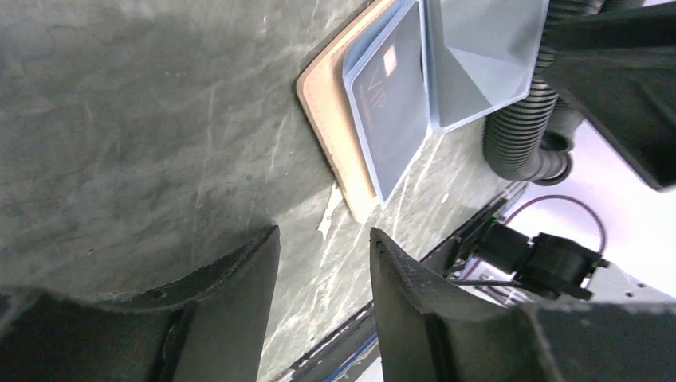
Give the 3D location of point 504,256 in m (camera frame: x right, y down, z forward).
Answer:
(0.233, 0.089, 0.477)

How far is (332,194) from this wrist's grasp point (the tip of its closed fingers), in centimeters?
3.0

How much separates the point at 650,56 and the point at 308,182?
0.147m

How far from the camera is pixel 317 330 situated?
238mm

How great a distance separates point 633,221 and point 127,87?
795mm

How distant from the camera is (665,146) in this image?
157 mm

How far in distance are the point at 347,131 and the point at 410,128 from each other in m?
0.050

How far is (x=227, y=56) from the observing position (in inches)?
3.93

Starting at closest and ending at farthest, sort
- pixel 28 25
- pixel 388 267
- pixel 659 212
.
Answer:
pixel 28 25, pixel 388 267, pixel 659 212

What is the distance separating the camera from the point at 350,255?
223mm

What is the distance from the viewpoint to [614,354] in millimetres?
31

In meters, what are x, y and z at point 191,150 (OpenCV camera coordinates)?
(-0.044, -0.013, 0.104)

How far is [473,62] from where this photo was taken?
173mm

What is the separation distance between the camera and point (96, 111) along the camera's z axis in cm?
8.1

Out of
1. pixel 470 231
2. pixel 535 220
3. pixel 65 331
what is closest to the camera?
pixel 65 331

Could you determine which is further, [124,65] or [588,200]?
[588,200]

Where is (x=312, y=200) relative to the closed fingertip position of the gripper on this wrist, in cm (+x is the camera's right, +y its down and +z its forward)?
(-0.5, -1.4, 1.5)

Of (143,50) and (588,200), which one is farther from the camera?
(588,200)

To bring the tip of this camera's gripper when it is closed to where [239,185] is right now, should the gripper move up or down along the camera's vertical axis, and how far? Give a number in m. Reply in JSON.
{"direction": "up", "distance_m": 0.020}

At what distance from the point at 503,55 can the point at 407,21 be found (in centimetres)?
6.6

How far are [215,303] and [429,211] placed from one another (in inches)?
10.05

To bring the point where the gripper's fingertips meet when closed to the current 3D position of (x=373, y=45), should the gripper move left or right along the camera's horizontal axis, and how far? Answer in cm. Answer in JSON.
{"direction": "right", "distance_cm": 2.0}

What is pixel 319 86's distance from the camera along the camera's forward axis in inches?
5.01

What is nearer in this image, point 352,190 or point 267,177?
point 267,177

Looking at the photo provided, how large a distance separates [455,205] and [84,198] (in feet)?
1.114

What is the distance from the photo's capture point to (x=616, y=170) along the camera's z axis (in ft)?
2.001

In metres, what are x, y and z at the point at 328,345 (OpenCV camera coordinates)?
(-0.006, 0.118, 0.265)
